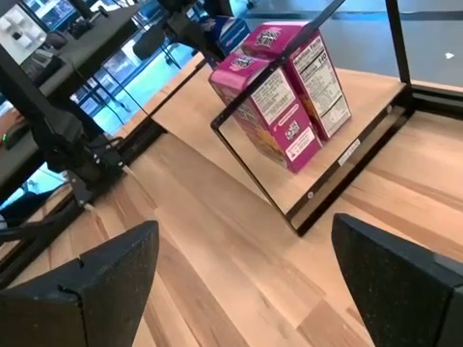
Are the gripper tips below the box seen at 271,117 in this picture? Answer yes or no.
Yes
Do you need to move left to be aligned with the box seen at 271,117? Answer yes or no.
No
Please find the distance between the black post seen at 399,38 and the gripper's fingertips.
295 mm
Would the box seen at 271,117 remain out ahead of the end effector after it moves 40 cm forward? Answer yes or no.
No
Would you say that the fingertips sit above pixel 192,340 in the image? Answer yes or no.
Yes
